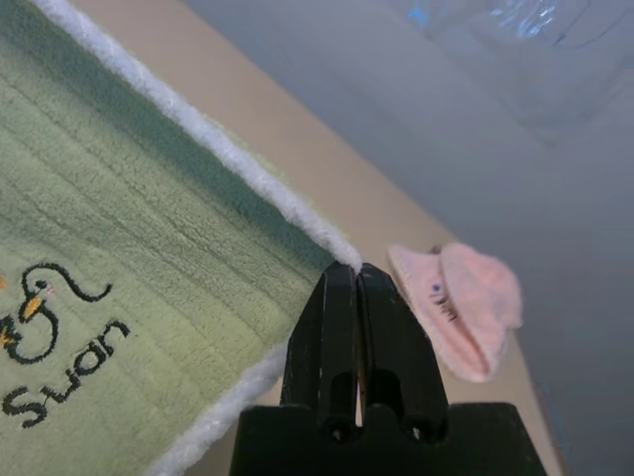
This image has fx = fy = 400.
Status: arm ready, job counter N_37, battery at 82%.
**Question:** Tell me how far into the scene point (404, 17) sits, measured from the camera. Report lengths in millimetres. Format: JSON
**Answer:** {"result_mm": 780}

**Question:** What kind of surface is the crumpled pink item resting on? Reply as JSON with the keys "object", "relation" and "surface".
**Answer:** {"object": "pink cloth", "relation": "on", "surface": "beige surface"}

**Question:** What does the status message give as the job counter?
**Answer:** N_37

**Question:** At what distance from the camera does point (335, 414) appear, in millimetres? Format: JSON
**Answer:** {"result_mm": 70}

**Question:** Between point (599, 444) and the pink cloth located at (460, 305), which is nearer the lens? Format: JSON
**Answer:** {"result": "pink cloth located at (460, 305)"}

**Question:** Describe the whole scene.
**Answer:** A black gripper is at the corner of a green cloth that has white edging and an embroidered bird with the word "Swan". A crumpled pink cloth lies further back on a beige surface. Beyond the surface is a blurry blue-grey area, with something shiny and clear-looking near the top right.

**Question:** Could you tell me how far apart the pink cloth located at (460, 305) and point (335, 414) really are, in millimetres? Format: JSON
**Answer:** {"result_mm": 523}

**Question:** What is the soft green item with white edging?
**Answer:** A cloth or small towel

